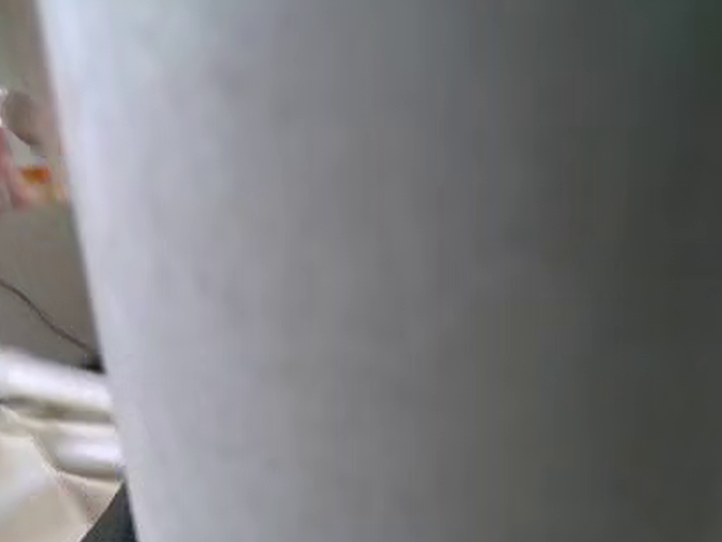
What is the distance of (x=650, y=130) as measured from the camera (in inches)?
1.62

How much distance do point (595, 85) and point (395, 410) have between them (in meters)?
0.02

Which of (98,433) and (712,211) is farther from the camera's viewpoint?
(98,433)

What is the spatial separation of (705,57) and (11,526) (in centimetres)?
52.7

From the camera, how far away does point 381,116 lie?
4.1 centimetres

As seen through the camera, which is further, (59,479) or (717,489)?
(59,479)

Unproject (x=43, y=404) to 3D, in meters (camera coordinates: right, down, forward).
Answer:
(-0.289, 0.121, 0.625)

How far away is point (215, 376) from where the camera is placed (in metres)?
0.05

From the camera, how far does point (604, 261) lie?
0.04 metres

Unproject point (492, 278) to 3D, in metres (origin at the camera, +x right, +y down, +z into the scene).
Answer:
(0.008, 0.000, 0.043)

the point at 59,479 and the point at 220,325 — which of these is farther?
the point at 59,479

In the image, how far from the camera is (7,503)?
491 millimetres

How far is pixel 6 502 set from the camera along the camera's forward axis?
49.3 centimetres

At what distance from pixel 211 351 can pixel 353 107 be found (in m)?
0.02

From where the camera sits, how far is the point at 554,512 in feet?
0.16

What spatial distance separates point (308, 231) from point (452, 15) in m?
0.01

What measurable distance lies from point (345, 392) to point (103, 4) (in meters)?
0.03

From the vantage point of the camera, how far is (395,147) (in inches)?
1.61

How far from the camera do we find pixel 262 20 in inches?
1.61

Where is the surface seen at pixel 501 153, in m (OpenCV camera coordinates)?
(0.008, -0.007, 0.041)
